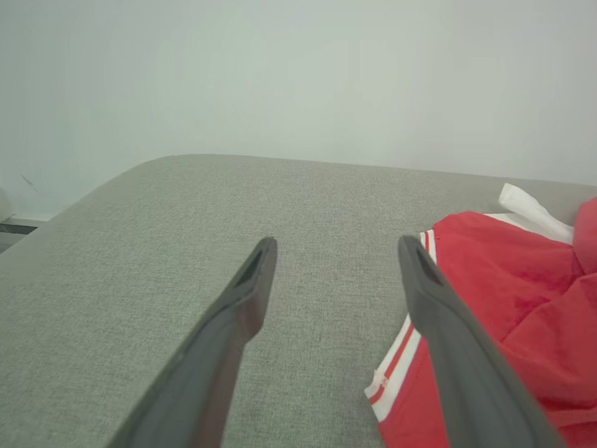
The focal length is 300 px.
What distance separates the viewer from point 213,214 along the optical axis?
1.107 ft

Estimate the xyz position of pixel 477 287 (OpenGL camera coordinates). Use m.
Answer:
(0.143, -0.050, -0.223)

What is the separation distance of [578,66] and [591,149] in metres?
0.18

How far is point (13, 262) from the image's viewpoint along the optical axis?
0.981 feet

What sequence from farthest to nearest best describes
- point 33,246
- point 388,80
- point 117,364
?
point 388,80 > point 33,246 > point 117,364

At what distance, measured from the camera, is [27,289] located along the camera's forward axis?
0.26 meters

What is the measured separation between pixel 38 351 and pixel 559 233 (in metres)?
0.45

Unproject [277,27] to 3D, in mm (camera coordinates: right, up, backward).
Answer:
(-37, 356, -559)

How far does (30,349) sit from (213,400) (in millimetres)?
228

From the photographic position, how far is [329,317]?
0.720 feet

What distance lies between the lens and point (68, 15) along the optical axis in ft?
1.96

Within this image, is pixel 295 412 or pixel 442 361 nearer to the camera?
pixel 442 361

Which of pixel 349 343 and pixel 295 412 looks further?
pixel 349 343

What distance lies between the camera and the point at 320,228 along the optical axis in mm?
306

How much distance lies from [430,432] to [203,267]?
0.681 feet

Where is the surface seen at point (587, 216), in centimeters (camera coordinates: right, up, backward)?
(28.9, 0.8, -26.4)

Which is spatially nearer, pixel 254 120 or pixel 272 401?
pixel 272 401

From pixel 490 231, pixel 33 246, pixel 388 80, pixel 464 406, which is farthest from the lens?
pixel 388 80

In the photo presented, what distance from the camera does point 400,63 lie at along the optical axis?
1.811 ft

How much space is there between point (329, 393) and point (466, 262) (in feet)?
0.52

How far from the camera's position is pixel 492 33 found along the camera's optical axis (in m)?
0.50

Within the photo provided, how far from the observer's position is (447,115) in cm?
58.1

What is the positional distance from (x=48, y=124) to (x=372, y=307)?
2.706 feet
